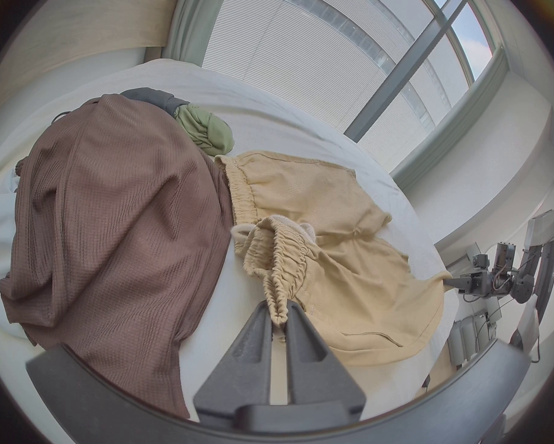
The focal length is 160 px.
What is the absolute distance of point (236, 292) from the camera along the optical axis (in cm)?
15.0

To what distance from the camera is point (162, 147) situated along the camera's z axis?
14.5 cm

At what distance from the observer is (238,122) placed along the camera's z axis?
354 mm

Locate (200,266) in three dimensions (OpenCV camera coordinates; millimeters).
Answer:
(-72, 42, 137)

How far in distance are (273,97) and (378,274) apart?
0.980 meters

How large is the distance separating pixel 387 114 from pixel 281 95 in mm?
956

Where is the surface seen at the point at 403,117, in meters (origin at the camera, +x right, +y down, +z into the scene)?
(1.199, -0.979, 1.060)

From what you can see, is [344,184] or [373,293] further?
[344,184]

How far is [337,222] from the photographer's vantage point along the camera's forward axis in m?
0.254

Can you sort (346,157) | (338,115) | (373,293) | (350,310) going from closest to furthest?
(350,310) → (373,293) → (346,157) → (338,115)

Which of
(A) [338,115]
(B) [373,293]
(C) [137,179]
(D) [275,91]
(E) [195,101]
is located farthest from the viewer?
(A) [338,115]

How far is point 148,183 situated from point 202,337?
14.4 cm

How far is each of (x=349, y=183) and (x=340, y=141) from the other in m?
0.577

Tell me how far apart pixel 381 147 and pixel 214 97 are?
1603mm

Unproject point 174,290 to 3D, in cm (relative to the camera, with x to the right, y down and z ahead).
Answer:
(-8.5, 5.7, 11.1)

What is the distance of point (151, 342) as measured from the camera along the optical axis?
0.070m

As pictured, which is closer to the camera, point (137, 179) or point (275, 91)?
point (137, 179)

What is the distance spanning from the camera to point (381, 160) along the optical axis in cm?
144.9

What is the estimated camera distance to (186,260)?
0.441ft

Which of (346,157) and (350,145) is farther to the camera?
(350,145)

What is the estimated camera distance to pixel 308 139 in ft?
1.724

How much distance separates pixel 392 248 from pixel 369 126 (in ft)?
4.325

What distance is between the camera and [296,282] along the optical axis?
108 mm
